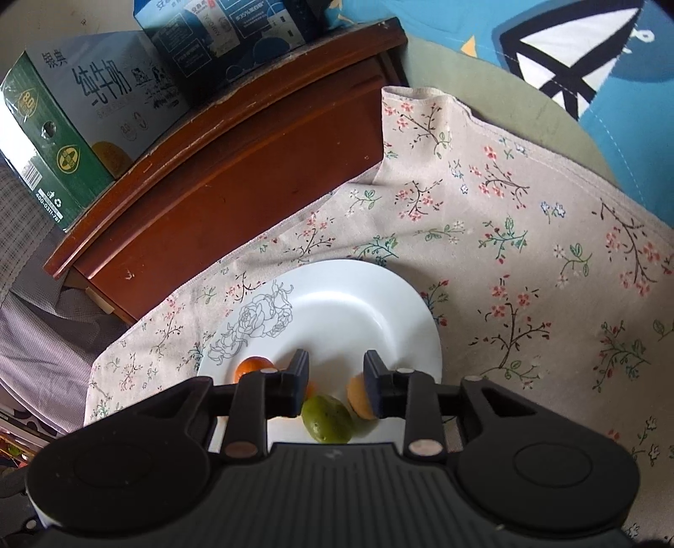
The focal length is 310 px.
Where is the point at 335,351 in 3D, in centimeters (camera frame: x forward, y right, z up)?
(22.8, 0.1, -5.0)

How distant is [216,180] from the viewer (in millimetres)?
294

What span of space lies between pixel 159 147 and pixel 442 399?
0.29 metres

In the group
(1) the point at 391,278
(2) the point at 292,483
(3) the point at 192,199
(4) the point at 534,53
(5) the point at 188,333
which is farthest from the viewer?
(5) the point at 188,333

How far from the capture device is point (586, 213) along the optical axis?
132 millimetres

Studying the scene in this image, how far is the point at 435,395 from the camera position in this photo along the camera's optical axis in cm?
8.0

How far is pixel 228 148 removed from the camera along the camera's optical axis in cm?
27.4

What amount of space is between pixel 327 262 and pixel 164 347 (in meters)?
0.22

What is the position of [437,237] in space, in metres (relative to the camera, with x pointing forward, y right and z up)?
(0.247, 0.086, 0.038)

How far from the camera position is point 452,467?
5.1cm

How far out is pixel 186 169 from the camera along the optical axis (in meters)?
0.27

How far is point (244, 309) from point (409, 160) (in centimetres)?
22.0

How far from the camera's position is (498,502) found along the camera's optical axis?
0.04 metres

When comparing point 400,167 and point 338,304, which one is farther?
point 400,167

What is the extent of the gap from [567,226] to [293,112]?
0.832 feet

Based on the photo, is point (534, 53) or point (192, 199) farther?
point (192, 199)

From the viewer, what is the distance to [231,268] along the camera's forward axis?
1.125 ft

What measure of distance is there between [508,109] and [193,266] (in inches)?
14.17

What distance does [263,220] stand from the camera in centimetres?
34.5

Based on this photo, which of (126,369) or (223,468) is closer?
(223,468)

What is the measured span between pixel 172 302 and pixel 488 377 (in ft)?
1.18

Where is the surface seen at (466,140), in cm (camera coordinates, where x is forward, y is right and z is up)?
(21.4, 10.5, 11.3)

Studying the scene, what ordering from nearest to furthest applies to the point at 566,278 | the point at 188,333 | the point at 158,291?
the point at 566,278 < the point at 188,333 < the point at 158,291
